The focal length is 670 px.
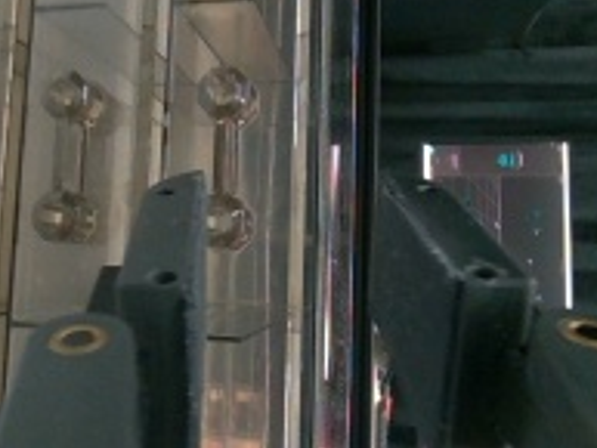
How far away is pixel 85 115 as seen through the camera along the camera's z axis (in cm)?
13.7

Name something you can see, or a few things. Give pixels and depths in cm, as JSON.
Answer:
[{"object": "top handle", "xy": [227, 159], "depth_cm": 12.5}]

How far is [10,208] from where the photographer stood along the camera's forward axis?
0.142 metres

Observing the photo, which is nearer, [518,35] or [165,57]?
[165,57]

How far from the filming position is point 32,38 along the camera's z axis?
0.144 m

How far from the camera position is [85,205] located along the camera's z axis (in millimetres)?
130

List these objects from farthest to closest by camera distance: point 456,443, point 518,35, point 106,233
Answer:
point 518,35, point 106,233, point 456,443

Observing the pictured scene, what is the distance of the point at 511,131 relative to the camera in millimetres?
2012

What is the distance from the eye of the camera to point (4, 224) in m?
0.142

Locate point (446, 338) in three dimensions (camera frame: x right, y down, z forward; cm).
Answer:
(1.7, 1.3, 7.9)

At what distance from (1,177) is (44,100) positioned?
0.020 metres

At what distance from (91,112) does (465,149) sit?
1638 mm

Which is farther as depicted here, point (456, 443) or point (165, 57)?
point (165, 57)

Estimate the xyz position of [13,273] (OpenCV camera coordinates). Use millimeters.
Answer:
(-62, 11, 141)

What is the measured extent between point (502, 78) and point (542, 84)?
0.114 meters

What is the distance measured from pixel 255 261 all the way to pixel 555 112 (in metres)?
2.052

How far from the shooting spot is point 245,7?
13.2 cm

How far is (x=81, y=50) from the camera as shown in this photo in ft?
0.468
